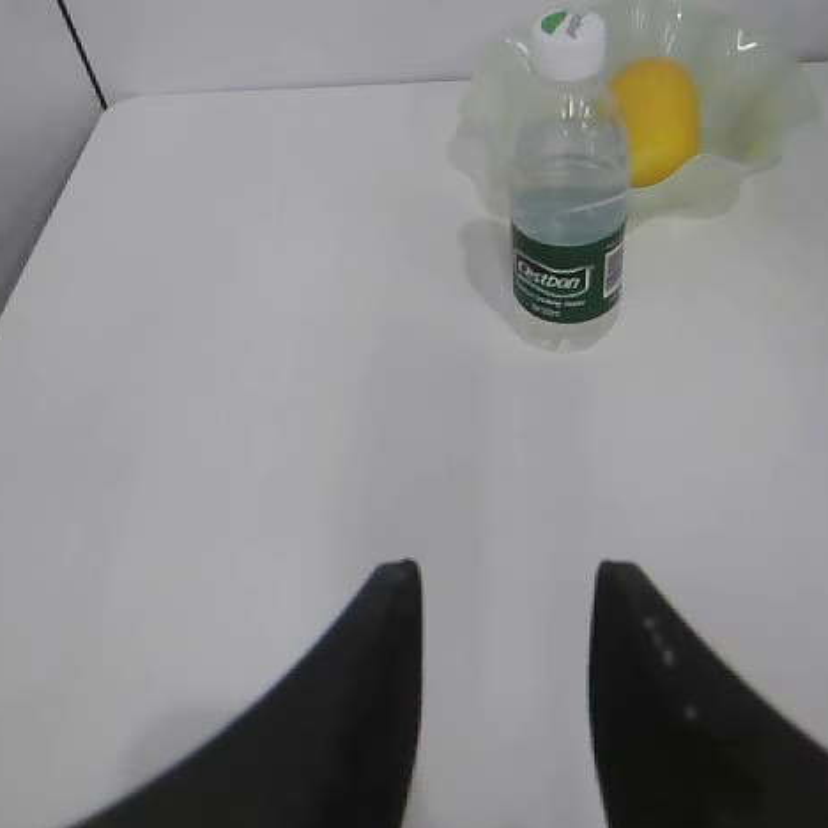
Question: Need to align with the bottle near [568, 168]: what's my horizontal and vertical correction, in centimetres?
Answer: right: 3.4 centimeters, up: 2.6 centimeters

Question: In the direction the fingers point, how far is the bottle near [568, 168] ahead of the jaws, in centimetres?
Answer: 30.5 centimeters

